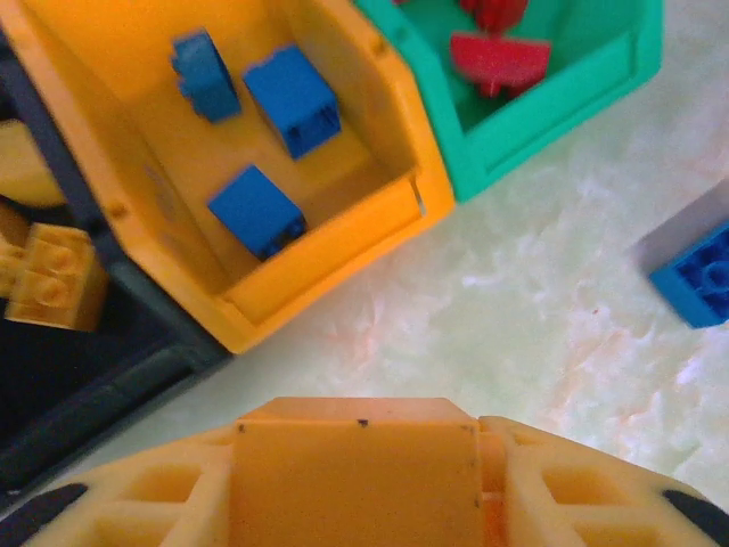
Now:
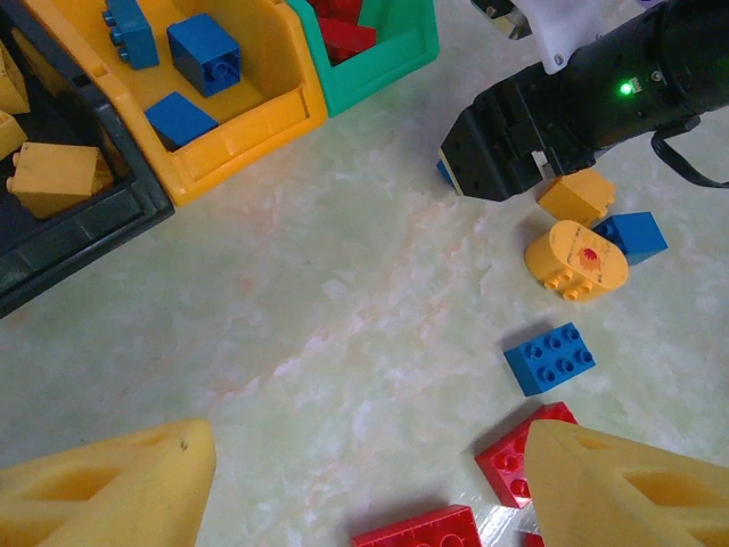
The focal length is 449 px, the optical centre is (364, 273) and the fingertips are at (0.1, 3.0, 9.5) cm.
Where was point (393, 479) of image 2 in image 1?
out of view
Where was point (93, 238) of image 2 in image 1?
[128, 405]
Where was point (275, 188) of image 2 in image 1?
[374, 298]
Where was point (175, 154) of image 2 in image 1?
[227, 299]
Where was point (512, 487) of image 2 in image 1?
out of view
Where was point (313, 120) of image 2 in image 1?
[431, 216]
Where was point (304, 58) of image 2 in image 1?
[420, 132]
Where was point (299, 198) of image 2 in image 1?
[406, 316]
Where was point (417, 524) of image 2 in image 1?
out of view
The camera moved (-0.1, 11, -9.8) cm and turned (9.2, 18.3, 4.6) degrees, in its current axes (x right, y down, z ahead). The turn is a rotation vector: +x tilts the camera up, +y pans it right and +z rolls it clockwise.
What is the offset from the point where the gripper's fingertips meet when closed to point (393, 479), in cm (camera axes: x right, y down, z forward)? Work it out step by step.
Same point in image 1: out of view, so can't triangulate
Depth ≈ 25.5 cm
Right of the camera = (x - centre x) × depth / focal length = (393 - 364) × 25.5 / 449 = 1.6 cm
Down from the camera = (y - centre y) × depth / focal length = (479 - 273) × 25.5 / 449 = 11.7 cm
From the fingertips = (right, down, depth) - fingertips = (1.6, 11.7, 25.5) - (0.1, 3.0, 9.5) = (1.5, 8.7, 16.0) cm
Between the fingers? no
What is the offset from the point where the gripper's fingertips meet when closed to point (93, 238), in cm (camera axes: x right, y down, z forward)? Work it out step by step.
Same point in image 1: (128, 405)
Lens distortion: small
With the camera's turn undone = (128, 405) rotated by (-9.2, -18.3, -4.6) degrees = (-113, 574)
Parallax in y = 574 - 238 = 336 px
Pixels from centre = 574 - 273 = 301 px
Depth = (focal length × move down - pixels from centre × move ahead) / parallax = (449 × 11 - 301 × (-9.8)) / 336 = (4939 - (-2949.8)) / 336 = 7888.8 / 336 = 23.5 cm
Right of the camera = (x - centre x) × depth / focal length = (93 - 364) × 23.5 / 449 = -14.2 cm
Down from the camera = (y - centre y) × depth / focal length = (238 - 273) × 23.5 / 449 = -1.8 cm
From the fingertips = (right, down, depth) - fingertips = (-14.2, -1.8, 23.5) - (0.1, 3.0, 9.5) = (-14.3, -4.8, 14.0) cm
Between the fingers? no
